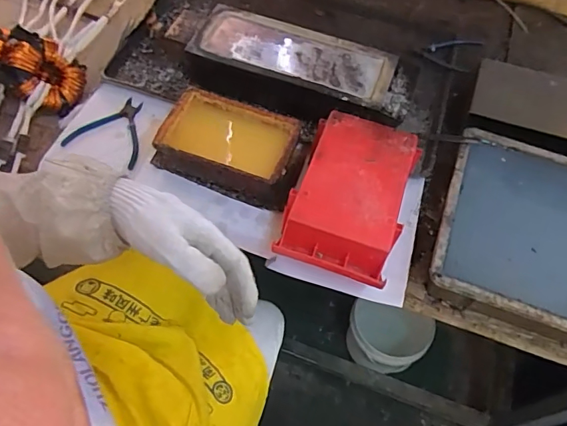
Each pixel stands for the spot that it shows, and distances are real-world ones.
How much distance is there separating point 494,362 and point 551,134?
87.3cm

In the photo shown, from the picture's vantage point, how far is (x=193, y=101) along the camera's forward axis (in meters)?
0.775

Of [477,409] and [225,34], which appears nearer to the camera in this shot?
[225,34]

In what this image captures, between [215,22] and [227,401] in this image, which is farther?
[215,22]

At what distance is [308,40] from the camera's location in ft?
2.733

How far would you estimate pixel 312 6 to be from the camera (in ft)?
3.266

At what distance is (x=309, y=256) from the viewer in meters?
0.608

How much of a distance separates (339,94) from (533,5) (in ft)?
2.034

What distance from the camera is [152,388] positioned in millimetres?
590

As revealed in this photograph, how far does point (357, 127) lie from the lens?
692 mm

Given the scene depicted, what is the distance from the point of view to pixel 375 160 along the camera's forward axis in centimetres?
65.6

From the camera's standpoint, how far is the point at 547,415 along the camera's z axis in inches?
37.53

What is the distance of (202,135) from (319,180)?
0.255m

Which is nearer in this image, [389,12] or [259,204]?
[259,204]

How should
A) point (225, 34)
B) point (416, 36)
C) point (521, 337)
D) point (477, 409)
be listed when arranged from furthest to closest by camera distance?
point (477, 409) → point (416, 36) → point (225, 34) → point (521, 337)

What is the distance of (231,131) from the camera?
0.783 metres

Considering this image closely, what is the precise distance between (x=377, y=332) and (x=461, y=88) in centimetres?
73.2

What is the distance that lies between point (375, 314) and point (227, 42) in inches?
35.08

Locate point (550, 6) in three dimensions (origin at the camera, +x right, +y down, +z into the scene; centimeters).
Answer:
(59.5, -46.0, 106.1)

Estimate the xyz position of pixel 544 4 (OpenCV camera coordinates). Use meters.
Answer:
(0.583, -0.467, 1.063)

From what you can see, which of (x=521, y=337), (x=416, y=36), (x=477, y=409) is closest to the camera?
(x=521, y=337)

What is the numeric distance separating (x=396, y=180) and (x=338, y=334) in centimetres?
92.1

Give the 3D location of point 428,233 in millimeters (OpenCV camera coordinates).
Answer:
(230, 32, 754)
